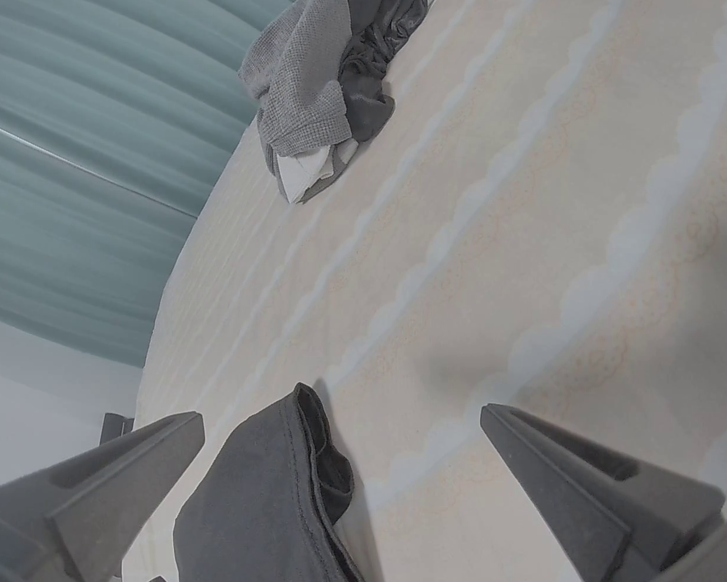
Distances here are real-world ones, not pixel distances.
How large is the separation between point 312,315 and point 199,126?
146.2 cm

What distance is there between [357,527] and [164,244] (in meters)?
1.891

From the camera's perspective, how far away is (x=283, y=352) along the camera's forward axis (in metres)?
0.260

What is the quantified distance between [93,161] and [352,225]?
1.709 meters

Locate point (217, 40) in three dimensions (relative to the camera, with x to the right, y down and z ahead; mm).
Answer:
(-623, -1087, 975)

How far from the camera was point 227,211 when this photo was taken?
68.4 cm

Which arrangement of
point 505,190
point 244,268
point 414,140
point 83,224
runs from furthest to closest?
point 83,224 → point 244,268 → point 414,140 → point 505,190

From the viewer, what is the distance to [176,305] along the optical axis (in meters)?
0.867

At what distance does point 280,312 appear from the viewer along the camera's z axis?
28.5 centimetres

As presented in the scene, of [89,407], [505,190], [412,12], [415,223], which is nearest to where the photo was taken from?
[505,190]

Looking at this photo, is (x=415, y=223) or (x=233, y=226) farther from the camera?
(x=233, y=226)

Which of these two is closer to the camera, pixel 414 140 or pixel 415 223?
pixel 415 223

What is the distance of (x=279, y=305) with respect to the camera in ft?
0.957

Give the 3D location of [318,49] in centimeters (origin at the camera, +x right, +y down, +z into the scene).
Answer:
(-3.8, -22.0, 22.7)

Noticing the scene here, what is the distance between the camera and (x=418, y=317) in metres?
0.164

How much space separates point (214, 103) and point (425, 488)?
1.587 m

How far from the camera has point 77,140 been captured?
1.001m

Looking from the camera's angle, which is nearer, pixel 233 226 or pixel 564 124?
pixel 564 124

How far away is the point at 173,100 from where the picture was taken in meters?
1.082

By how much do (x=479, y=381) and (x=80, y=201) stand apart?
1.988m

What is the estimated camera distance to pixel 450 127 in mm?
185

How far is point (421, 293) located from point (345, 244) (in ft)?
0.299

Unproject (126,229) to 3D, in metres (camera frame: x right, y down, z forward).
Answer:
(-1.359, -0.332, 1.426)
